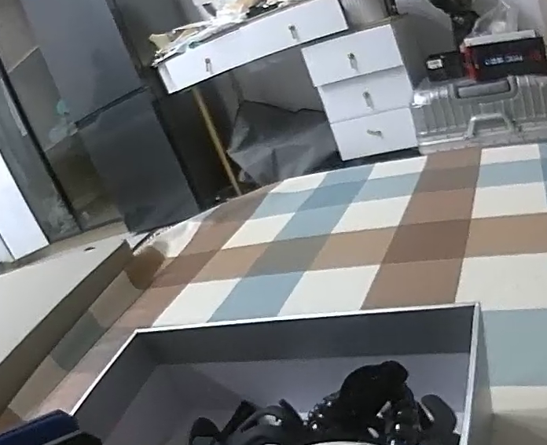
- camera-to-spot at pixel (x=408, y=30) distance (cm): 170
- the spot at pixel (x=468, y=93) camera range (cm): 130
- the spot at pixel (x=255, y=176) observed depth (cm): 202
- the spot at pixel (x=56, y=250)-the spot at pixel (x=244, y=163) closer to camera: spot at pixel (x=244, y=163)
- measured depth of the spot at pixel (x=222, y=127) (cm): 223
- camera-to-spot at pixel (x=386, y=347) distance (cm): 20
